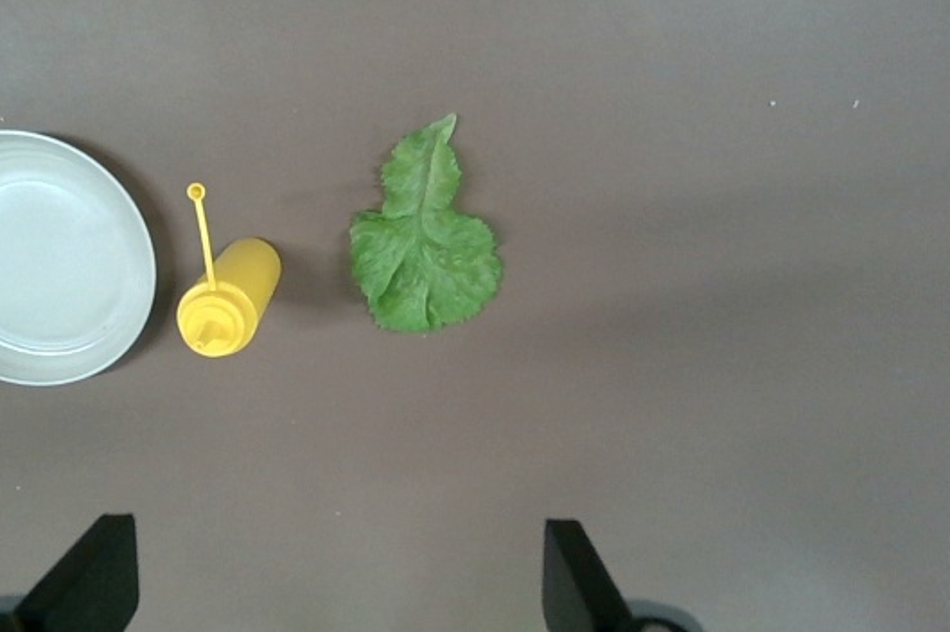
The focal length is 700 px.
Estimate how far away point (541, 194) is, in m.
0.541
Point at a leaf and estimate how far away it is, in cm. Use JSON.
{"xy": [426, 263], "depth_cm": 53.6}
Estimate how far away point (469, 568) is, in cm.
62.8
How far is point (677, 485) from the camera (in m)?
0.609
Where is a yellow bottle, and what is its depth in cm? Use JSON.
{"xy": [221, 307], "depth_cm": 40.5}
